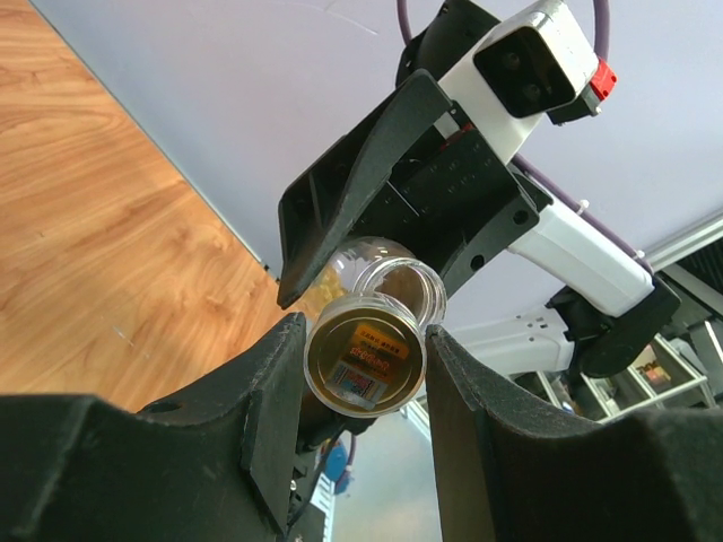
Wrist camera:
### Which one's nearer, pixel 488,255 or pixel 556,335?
Pixel 488,255

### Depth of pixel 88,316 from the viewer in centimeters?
36.9 centimeters

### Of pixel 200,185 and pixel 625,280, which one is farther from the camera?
Pixel 200,185

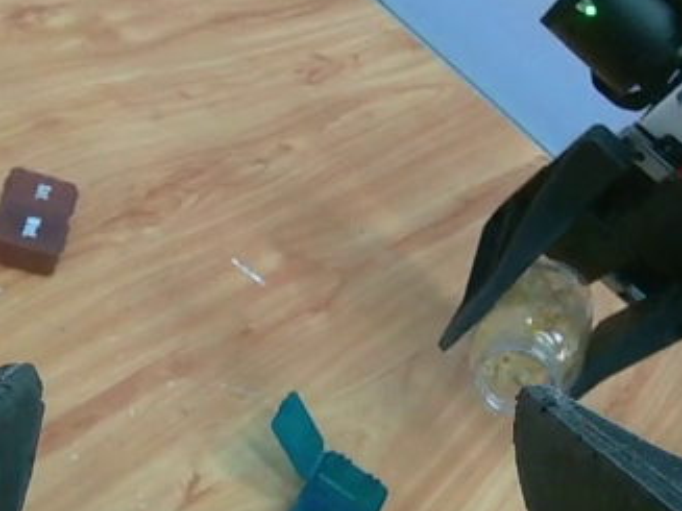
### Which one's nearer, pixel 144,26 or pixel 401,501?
Pixel 401,501

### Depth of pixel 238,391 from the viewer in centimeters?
45.1 centimeters

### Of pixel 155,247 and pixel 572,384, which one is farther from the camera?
Pixel 155,247

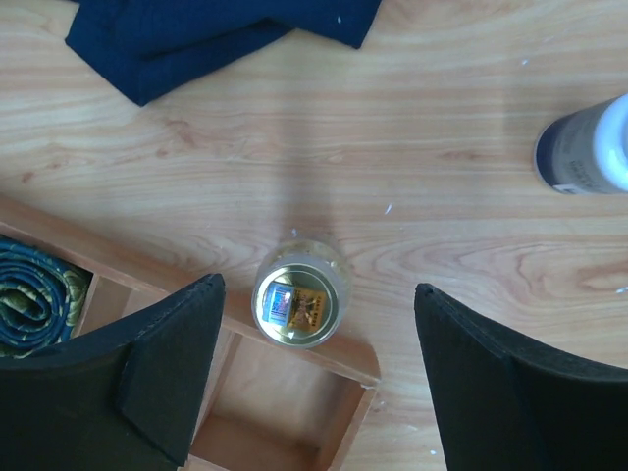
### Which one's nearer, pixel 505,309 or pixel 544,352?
Pixel 544,352

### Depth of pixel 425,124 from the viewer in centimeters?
24.8 centimeters

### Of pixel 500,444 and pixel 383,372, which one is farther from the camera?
Pixel 383,372

